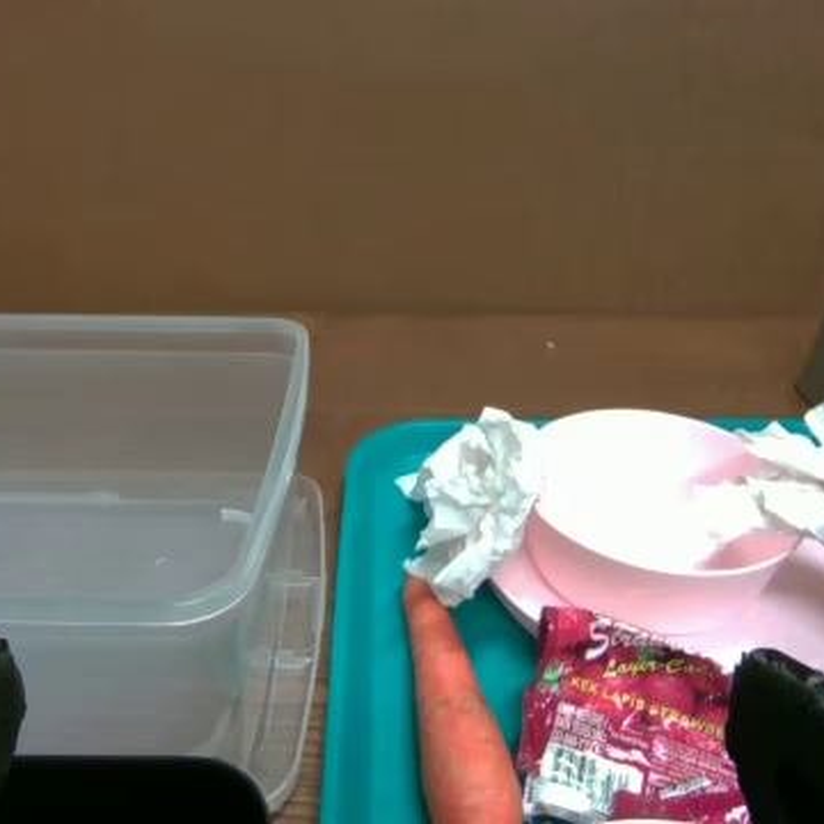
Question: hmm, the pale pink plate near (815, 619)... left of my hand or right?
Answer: Right, judging by the image.

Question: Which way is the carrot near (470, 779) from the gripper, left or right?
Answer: That's right.

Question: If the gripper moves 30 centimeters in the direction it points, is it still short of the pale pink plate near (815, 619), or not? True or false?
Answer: false

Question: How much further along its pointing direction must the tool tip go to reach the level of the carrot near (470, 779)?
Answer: About 8.3 centimeters, forward only.

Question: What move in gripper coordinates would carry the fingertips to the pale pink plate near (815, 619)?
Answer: The gripper should go 18.4 centimeters right, 14.1 centimeters down and 16.9 centimeters forward.

